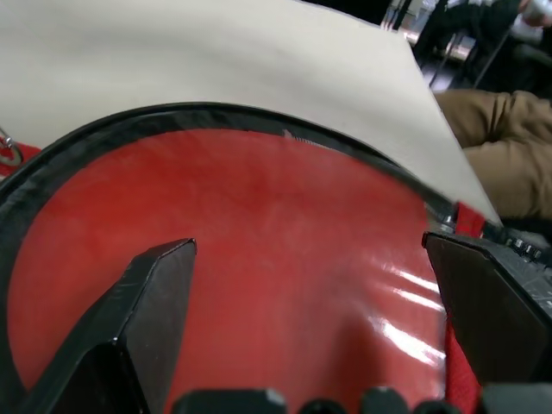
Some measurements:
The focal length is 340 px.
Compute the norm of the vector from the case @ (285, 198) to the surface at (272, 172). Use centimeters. About 1.6 cm.
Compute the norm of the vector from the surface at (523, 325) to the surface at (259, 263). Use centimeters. About 8.0 cm.
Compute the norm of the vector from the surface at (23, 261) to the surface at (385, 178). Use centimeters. About 15.5 cm.
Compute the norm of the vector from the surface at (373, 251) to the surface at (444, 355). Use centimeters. About 4.3 cm.
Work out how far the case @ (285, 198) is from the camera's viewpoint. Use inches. Around 6.0 in.
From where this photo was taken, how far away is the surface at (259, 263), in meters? It's about 0.123 m away.
